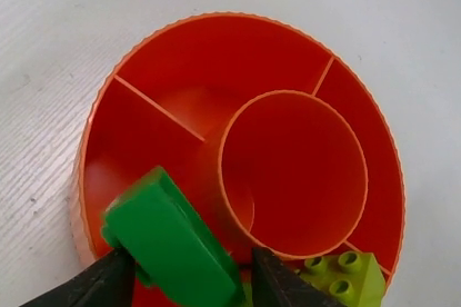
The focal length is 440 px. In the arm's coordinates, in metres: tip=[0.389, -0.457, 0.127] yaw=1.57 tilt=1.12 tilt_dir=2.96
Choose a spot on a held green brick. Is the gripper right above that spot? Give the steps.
Held green brick: pixel (172, 238)
Spot straight below the gripper: (189, 256)
Gap right in the image ≈ -0.011 m
Gap up in the image ≈ 0.003 m
Image right, in the arm's axes = (cos(yaw), sin(yaw)) = (cos(1.57), sin(1.57)) = (0.001, 1.000)
Image up, in the arm's axes = (-sin(yaw), cos(yaw)) = (-1.000, 0.001)
Move = gap right × image right + gap up × image up = -0.011 × (0.001, 1.000) + 0.003 × (-1.000, 0.001) = (-0.003, -0.011) m
Target = tip + move = (0.389, -0.457) + (-0.003, -0.011) = (0.386, -0.468) m
Distance to move = √((-0.003)² + (-0.011)²) = 0.011 m
Lined up (within 0.02 m)? 0.011 < 0.02, so yes
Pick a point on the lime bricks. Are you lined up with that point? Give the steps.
Lime bricks: pixel (348, 276)
Spot straight below the gripper: (189, 256)
Gap right in the image ≈ 0.071 m
Gap up in the image ≈ -0.006 m
Image right, in the arm's axes = (cos(yaw), sin(yaw)) = (cos(1.57), sin(1.57)) = (0.001, 1.000)
Image up, in the arm's axes = (-sin(yaw), cos(yaw)) = (-1.000, 0.001)
Move = gap right × image right + gap up × image up = 0.071 × (0.001, 1.000) + (-0.006) × (-1.000, 0.001) = (0.006, 0.071) m
Target = tip + move = (0.389, -0.457) + (0.006, 0.071) = (0.395, -0.386) m
Distance to move = √(0.006² + 0.071²) = 0.071 m
Lined up (within 0.02 m)? 0.071 ≥ 0.02, so no
